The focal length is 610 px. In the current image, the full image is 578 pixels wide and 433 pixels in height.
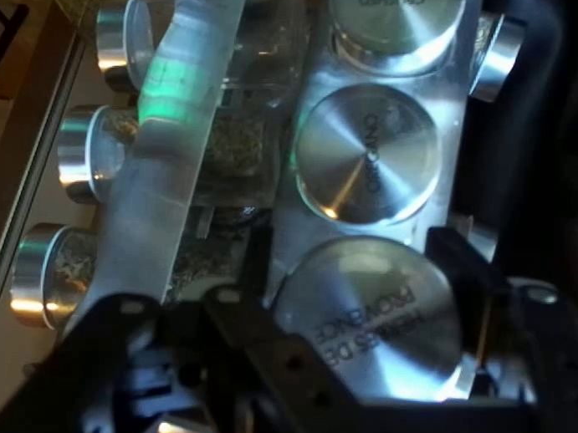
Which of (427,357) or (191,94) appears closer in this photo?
(427,357)

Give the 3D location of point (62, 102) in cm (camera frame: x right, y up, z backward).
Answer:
(-32.7, 16.5, -85.6)

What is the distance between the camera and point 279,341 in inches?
4.03

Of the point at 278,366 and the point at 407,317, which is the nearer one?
the point at 278,366

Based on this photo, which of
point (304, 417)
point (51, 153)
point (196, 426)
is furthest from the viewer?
point (51, 153)

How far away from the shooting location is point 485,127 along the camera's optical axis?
1.283 ft

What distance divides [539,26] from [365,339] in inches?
11.80

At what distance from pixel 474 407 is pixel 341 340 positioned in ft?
0.156

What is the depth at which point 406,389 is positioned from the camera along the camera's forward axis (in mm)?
140

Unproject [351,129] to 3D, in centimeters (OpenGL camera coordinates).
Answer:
(1.8, 2.5, -17.8)

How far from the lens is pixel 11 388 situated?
2.343 ft

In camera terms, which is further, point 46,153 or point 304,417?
point 46,153

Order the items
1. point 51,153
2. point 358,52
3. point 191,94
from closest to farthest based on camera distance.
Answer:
point 358,52 < point 191,94 < point 51,153

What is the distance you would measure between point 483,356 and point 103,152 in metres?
0.154

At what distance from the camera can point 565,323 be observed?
117mm

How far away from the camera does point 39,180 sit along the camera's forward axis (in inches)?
32.34

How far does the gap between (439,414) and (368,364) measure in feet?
0.149

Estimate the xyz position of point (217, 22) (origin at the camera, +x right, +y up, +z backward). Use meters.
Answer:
(-0.027, 0.072, -0.225)

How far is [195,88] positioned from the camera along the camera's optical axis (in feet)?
0.709

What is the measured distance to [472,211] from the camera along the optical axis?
1.310 ft

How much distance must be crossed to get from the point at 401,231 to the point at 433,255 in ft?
0.043

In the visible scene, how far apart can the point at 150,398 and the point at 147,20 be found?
0.179 metres

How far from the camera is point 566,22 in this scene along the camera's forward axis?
38.0cm
